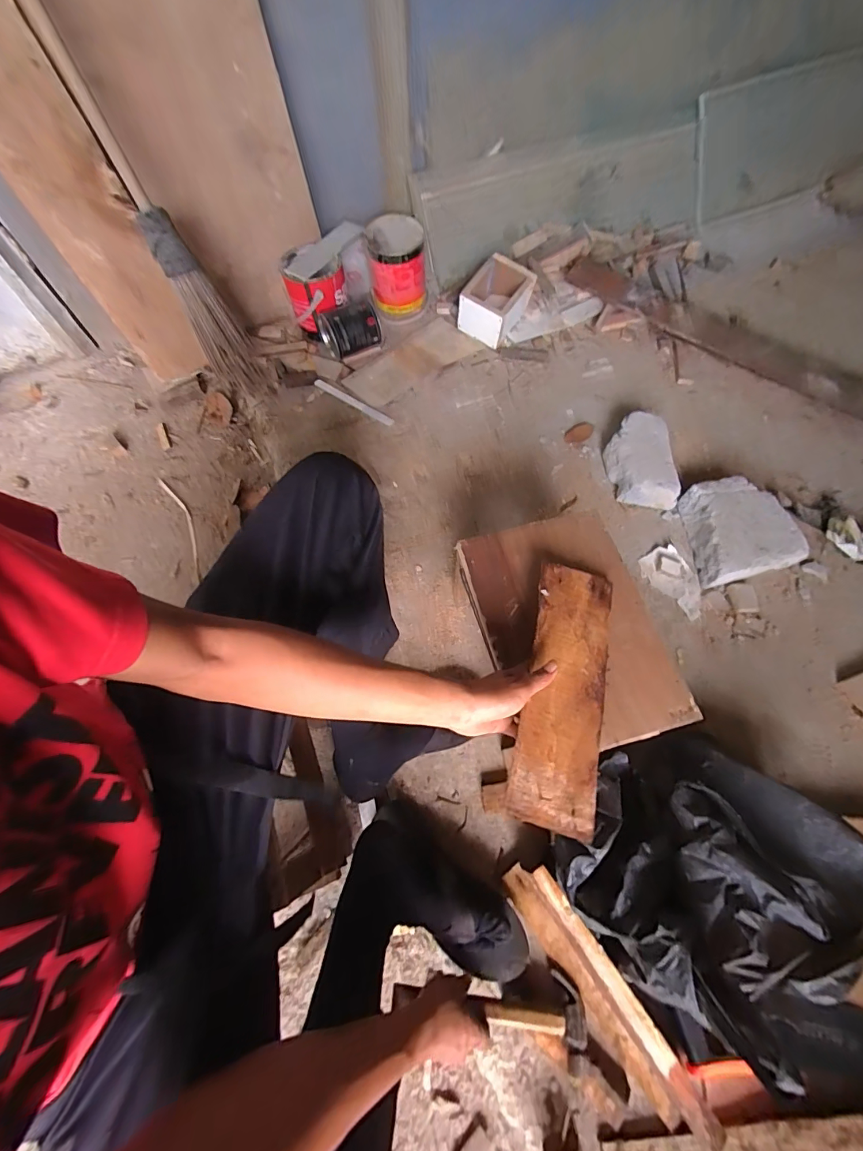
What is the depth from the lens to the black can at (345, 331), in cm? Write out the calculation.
Edges: (322, 340), (379, 320)
Actual span across the line of sight ≈ 15.4 cm
Apparent span = sqrt((379 - 322)^2 + (340 - 320)^2) = 60 px
Focal length ≈ 420 px
Distance = focal length * actual span / apparent span = 420 * 15.4 / 60 = 107.8 cm
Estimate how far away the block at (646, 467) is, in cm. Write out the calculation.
Edges: (642, 411), (642, 508)
Actual span across the line of sight ≈ 21.1 cm
Apparent span = 508 - 411 = 97 px
Distance = focal length * actual span / apparent span = 420 * 21.1 / 97 = 91.4 cm
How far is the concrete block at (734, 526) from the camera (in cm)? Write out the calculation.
Edges: (695, 571), (805, 536)
Actual span across the line of sight ≈ 22.9 cm
Apparent span = sqrt((805 - 695)^2 + (571 - 536)^2) = 115 px
Distance = focal length * actual span / apparent span = 420 * 22.9 / 115 = 83.6 cm
